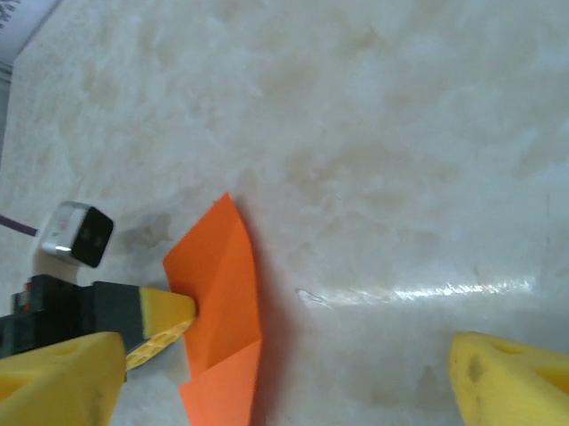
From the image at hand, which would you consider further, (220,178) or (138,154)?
(138,154)

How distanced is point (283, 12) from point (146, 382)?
30.5 cm

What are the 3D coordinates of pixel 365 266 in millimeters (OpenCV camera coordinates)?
(42, 28, 184)

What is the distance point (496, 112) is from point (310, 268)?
12.1cm

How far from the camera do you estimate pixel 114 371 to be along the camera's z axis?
8.9 centimetres

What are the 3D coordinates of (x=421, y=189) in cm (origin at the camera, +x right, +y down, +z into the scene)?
(6.7, -1.1, 17.3)

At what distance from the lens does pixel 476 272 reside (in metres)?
0.15

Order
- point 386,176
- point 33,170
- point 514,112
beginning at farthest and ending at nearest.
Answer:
point 33,170, point 386,176, point 514,112

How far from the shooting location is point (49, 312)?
21.3cm

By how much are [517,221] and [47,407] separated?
0.17 metres

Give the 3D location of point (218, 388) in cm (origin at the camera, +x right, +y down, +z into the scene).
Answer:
(-4.0, 10.7, 21.0)

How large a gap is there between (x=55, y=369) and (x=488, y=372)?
3.59 inches

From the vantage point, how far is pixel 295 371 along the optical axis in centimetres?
20.0

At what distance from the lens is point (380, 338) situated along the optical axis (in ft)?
0.57

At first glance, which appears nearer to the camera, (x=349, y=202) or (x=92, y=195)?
(x=349, y=202)

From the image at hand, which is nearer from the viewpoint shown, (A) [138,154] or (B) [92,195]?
(A) [138,154]

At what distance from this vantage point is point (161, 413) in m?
0.27

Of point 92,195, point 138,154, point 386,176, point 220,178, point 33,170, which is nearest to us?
point 386,176

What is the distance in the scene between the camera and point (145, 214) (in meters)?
0.32

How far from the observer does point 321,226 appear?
0.20 m

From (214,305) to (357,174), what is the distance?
0.428 feet

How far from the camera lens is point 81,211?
261 millimetres

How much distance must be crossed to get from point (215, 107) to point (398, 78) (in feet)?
0.49
